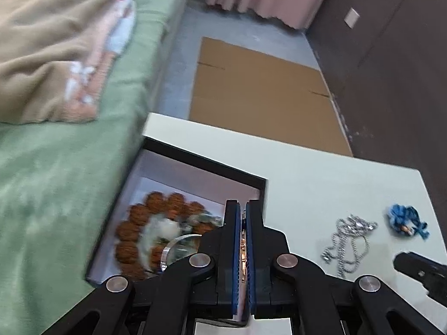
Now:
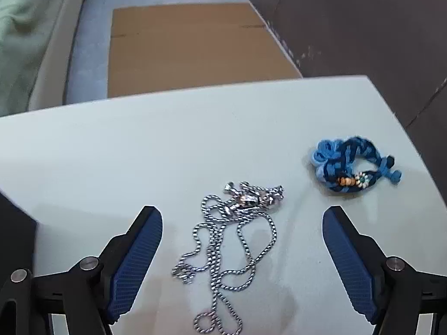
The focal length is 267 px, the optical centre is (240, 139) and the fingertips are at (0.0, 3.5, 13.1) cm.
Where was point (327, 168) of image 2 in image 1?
[397, 219]
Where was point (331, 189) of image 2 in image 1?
[396, 231]
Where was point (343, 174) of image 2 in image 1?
[404, 225]
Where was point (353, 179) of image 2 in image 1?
[407, 229]
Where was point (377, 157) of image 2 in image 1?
[418, 221]
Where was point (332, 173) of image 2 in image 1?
[399, 223]
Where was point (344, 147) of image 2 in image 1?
[405, 210]
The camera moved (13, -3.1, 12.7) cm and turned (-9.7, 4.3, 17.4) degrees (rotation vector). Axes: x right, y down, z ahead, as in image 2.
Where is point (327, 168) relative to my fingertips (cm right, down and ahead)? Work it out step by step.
Same point in image 1: (397, 219)
Lens distortion: too large to triangulate
Estimated depth ≈ 18.7 cm
Right of the camera ≈ 6.4 cm
Down from the camera ≈ 2.1 cm
From the fingertips = (right, down, depth) − fingertips = (6.4, 2.1, 18.7) − (0.0, 3.5, 13.1) = (6.4, -1.4, 5.6) cm
Between the fingers? no
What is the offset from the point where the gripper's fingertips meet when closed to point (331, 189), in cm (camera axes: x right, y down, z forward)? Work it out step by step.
Same point in image 1: (396, 231)
Lens distortion: too large to triangulate
Estimated depth ≈ 18.5 cm
Right of the camera ≈ 6.7 cm
Down from the camera ≈ 3.7 cm
From the fingertips = (right, down, depth) − fingertips = (6.7, 3.7, 18.5) − (0.0, 3.5, 13.1) = (6.7, 0.2, 5.4) cm
Between the fingers? no
